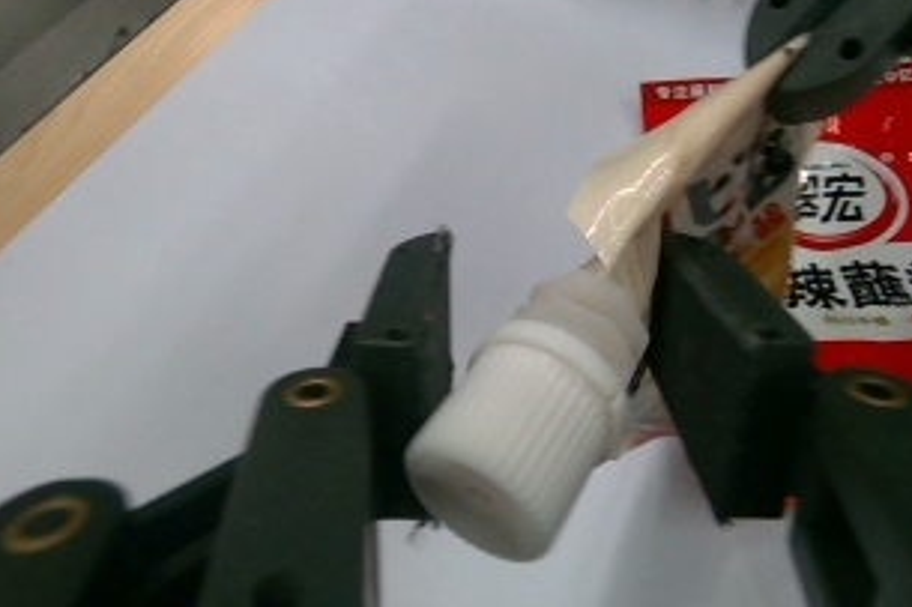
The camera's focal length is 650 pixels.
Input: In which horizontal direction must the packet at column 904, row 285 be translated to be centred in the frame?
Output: Left
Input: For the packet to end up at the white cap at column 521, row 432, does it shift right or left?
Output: Left
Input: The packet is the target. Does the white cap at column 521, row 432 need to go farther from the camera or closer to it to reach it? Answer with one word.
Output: Farther
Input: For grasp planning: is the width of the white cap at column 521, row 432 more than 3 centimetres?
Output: No
